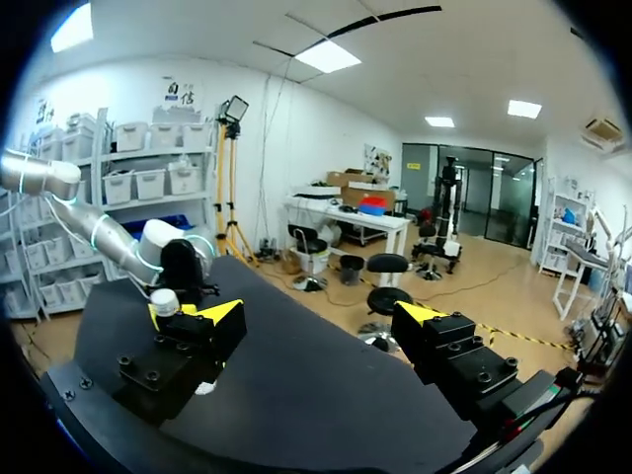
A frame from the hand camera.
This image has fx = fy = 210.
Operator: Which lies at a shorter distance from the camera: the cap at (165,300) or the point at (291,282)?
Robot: The cap at (165,300) is in front.
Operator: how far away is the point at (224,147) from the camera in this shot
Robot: Roughly 205 centimeters.
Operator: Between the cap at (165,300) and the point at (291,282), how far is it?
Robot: Best guess: 206 centimeters.
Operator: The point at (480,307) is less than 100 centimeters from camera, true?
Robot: No
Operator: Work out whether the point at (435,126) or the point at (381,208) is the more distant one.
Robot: The farther one is the point at (435,126).
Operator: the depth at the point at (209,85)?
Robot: Roughly 174 centimeters from the viewpoint.
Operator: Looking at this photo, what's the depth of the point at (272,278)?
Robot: Approximately 227 centimeters.
